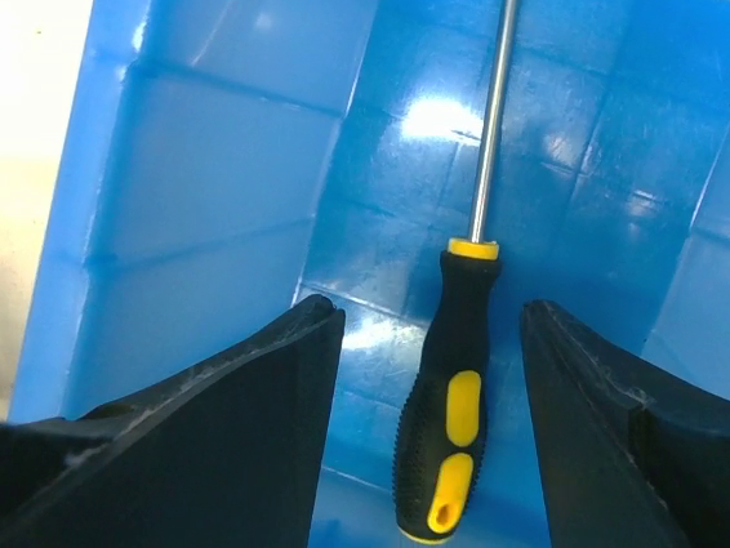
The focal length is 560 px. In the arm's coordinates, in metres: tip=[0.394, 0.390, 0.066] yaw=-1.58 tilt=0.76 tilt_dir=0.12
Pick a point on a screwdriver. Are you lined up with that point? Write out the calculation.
Screwdriver: pixel (466, 316)
Going straight down, the gripper lands at: (441, 283)
Error right in the picture ≈ 0.008 m
Error up in the picture ≈ -0.010 m
Picture right, in the arm's axes = (cos(yaw), sin(yaw)) = (cos(-1.58), sin(-1.58)) = (-0.009, -1.000)
Picture up, in the arm's axes = (-sin(yaw), cos(yaw)) = (1.000, -0.009)
Move = error right * picture right + error up * picture up = 0.008 * (-0.009, -1.000) + (-0.010) * (1.000, -0.009) = (-0.010, -0.008) m
New position = tip + move = (0.394, 0.390) + (-0.010, -0.008) = (0.384, 0.382) m
Length of the move = sqrt((-0.010)^2 + (-0.008)^2) = 0.013 m
Lined up (within 0.02 m)? 0.013 < 0.02, so yes
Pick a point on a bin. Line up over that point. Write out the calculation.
Bin: pixel (221, 163)
Going straight down, the gripper lands at: (441, 283)
Error right in the picture ≈ -0.043 m
Error up in the picture ≈ 0.038 m
Picture right, in the arm's axes = (cos(yaw), sin(yaw)) = (cos(-1.58), sin(-1.58)) = (-0.009, -1.000)
Picture up, in the arm's axes = (-sin(yaw), cos(yaw)) = (1.000, -0.009)
Move = error right * picture right + error up * picture up = -0.043 * (-0.009, -1.000) + 0.038 * (1.000, -0.009) = (0.038, 0.043) m
New position = tip + move = (0.394, 0.390) + (0.038, 0.043) = (0.432, 0.433) m
Length of the move = sqrt(0.038^2 + 0.043^2) = 0.057 m
Lined up to begin with (within 0.02 m)? 0.057 >= 0.02, so no
